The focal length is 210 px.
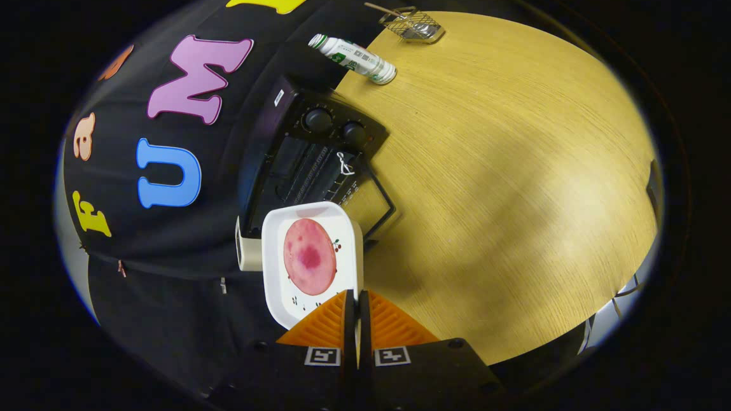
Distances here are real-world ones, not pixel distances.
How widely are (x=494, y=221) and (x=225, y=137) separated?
78.2 centimetres

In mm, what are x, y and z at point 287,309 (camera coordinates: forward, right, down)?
(202, -90, 138)

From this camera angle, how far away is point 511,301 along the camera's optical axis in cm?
17.4

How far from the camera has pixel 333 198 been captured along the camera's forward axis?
0.398 meters

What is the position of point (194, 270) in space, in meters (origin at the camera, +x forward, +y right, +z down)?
(0.709, -0.829, 0.357)

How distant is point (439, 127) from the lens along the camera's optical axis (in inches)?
11.33

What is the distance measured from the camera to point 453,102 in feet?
0.885

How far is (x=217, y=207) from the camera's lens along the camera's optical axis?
0.713 m

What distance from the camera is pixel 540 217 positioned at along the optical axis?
0.171 metres

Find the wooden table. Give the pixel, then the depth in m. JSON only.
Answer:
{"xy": [508, 181], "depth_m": 0.206}

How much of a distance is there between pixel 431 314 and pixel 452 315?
1.35 inches

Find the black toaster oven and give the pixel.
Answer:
(305, 154)

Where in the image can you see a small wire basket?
(417, 25)

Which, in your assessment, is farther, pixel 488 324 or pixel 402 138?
pixel 402 138

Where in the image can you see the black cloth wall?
(158, 238)

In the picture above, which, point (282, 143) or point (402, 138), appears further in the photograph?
point (402, 138)

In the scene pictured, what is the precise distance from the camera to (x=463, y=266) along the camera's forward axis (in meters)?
0.235

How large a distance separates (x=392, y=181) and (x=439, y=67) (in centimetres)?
27.4

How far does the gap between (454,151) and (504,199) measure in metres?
0.106

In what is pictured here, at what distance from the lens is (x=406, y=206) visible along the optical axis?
0.321 meters

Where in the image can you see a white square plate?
(345, 232)
